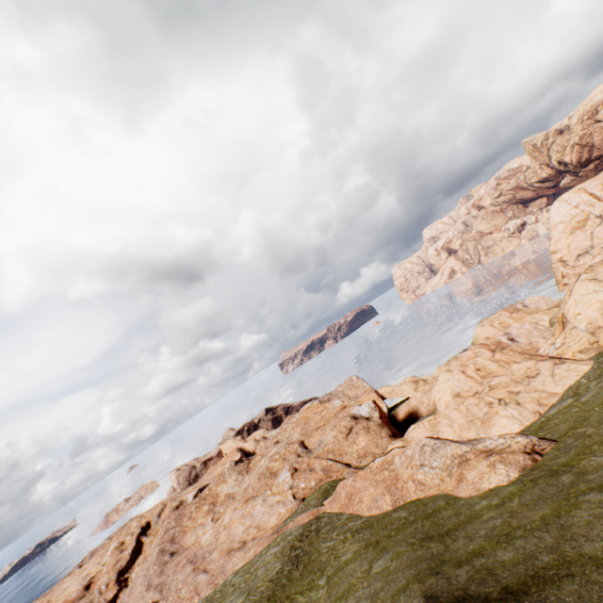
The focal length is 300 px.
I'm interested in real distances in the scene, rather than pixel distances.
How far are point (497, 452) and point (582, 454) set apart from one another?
4.19 m

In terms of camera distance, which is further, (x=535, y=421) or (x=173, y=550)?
(x=173, y=550)

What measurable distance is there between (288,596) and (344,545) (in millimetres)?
4186

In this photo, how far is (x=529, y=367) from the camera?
1003 inches

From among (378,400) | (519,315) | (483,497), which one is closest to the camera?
(483,497)

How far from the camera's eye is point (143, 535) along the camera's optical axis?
56719 millimetres

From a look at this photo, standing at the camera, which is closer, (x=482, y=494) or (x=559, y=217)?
(x=482, y=494)

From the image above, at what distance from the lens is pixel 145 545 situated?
53969 mm

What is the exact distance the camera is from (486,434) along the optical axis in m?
23.3

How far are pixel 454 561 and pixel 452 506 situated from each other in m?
6.09

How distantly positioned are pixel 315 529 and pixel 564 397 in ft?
68.7

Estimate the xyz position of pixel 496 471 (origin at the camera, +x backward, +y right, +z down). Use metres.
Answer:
(-16.52, 10.66, 9.32)

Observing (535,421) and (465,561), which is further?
(535,421)

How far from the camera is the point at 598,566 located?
7.77 m

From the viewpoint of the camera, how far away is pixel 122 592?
44281 mm

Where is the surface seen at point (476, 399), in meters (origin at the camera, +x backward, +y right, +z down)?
(-26.53, 15.38, 8.58)

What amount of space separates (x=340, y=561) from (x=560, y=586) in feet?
42.1

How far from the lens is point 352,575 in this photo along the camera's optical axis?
47.9 feet

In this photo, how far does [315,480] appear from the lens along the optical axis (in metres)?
35.6

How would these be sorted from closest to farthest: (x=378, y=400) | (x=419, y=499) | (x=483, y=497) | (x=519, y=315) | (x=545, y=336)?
(x=483, y=497) < (x=419, y=499) < (x=545, y=336) < (x=519, y=315) < (x=378, y=400)

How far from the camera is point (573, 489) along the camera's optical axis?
474 inches

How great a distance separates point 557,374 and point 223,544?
3603cm

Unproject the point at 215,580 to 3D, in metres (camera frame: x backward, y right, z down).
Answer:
(-26.48, -7.57, 24.54)
